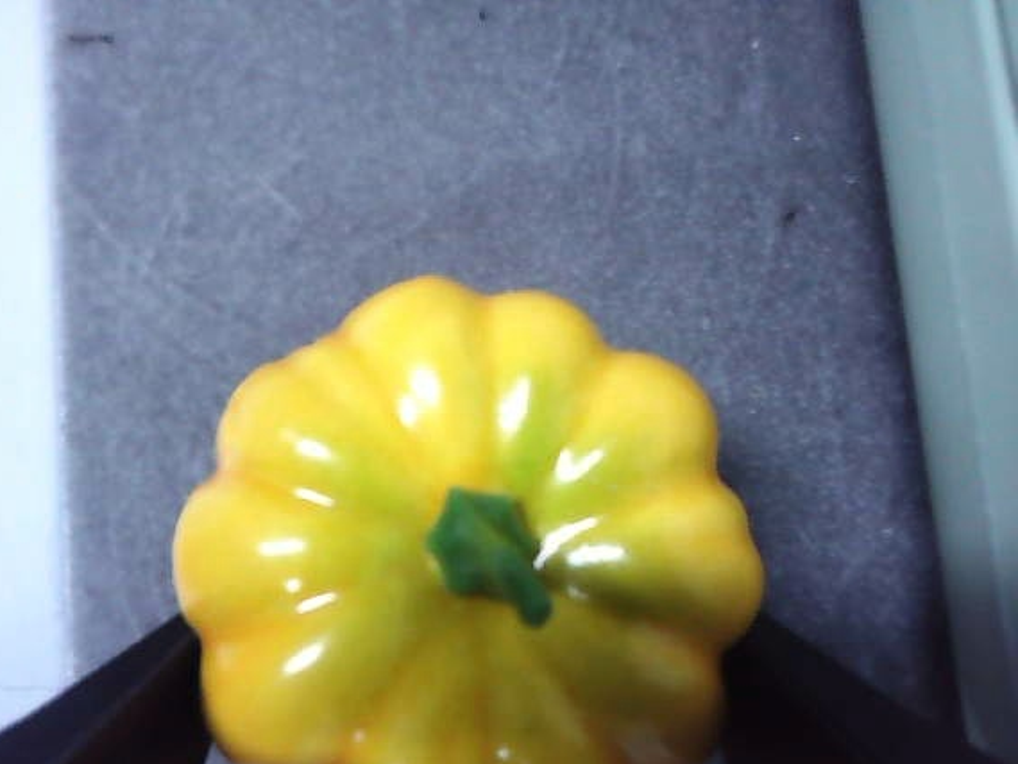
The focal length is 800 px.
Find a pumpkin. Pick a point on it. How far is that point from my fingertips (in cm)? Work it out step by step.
Where the fingertips would meet: at (466, 618), depth ~ 12.3 cm
Pumpkin: at (464, 571), depth ~ 9.1 cm
Forward = object depth - fingertip depth = 9.1 - 12.3 = -3.2 cm
Right of the fingertips ~ 0.0 cm
Down from the fingertips ~ -1.3 cm
Total distance = sqrt(forward**2 + right**2 + down**2) = sqrt((-3.2)**2 + 0.0**2 + (-1.3)**2) = 3.5 cm
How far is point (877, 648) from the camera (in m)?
0.15
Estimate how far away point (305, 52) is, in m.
0.16
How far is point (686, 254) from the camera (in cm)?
15.9
